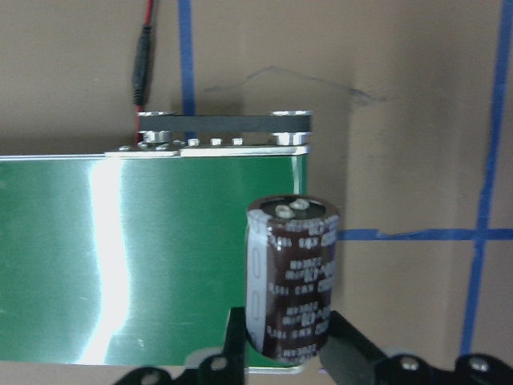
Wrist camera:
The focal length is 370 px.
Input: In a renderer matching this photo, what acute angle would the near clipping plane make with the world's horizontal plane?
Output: 15°
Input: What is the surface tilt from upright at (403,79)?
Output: 90°
